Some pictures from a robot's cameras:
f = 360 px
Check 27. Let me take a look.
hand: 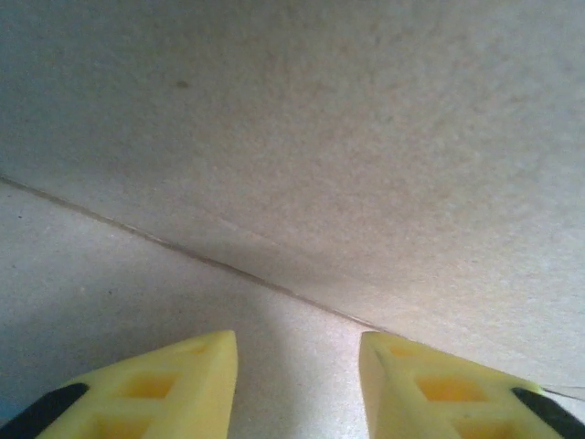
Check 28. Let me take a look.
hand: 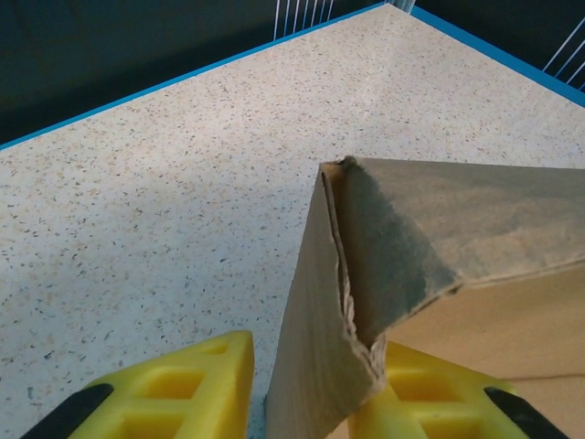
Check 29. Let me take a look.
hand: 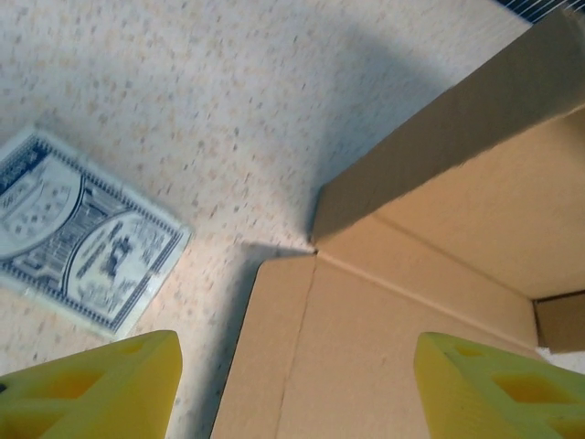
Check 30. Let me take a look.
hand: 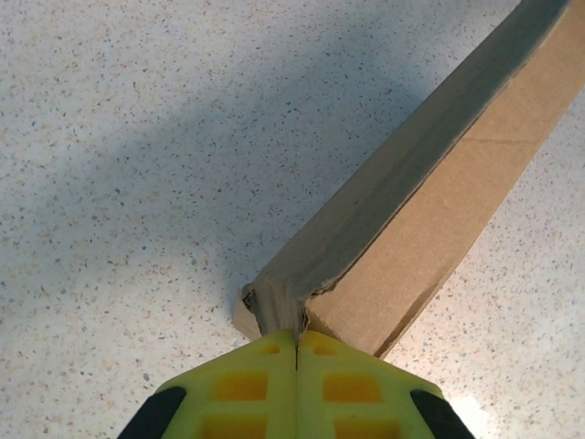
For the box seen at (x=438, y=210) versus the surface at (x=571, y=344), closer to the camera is the box seen at (x=438, y=210).
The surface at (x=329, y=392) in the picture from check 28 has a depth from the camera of 7.2 cm.
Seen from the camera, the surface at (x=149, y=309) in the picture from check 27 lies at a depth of 9.5 cm.
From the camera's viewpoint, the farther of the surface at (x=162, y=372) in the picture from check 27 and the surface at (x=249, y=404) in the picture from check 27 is the surface at (x=249, y=404) in the picture from check 27.
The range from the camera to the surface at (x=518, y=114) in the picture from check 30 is 15.6 cm.
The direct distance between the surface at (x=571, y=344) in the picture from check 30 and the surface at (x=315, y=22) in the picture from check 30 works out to 39.1 cm.
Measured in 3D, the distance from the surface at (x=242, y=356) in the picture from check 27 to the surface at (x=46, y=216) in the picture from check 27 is 6.5 cm.
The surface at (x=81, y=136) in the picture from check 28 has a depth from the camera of 28.9 cm.
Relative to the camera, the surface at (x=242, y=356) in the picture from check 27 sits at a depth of 10.2 cm.
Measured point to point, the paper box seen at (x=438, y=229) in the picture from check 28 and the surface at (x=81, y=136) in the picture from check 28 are 30.7 cm apart.
